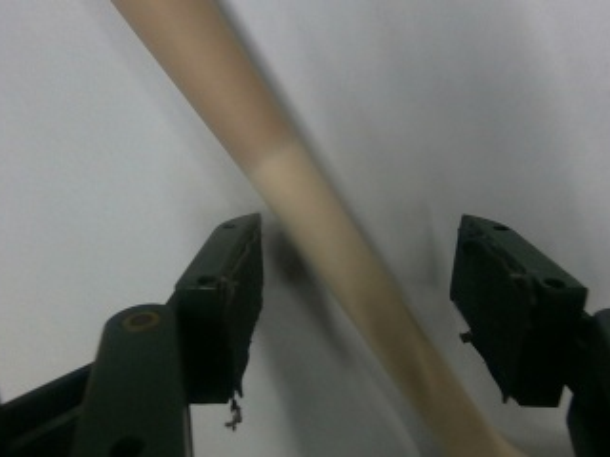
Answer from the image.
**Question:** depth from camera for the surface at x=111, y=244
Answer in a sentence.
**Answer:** From the viewpoint of this photo, the surface at x=111, y=244 is 112 millimetres away.

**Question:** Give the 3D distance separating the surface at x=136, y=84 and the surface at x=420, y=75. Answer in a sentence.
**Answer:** In the real scene, the surface at x=136, y=84 and the surface at x=420, y=75 are separated by 75 millimetres, point to point.

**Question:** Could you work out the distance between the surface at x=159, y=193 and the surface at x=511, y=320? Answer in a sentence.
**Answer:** Taking depth into account, the surface at x=159, y=193 and the surface at x=511, y=320 are 88 millimetres apart.

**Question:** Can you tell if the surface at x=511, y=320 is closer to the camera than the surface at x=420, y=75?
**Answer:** yes

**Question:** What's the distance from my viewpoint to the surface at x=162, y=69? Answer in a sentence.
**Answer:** In camera coordinates, the surface at x=162, y=69 has a depth of 108 millimetres.

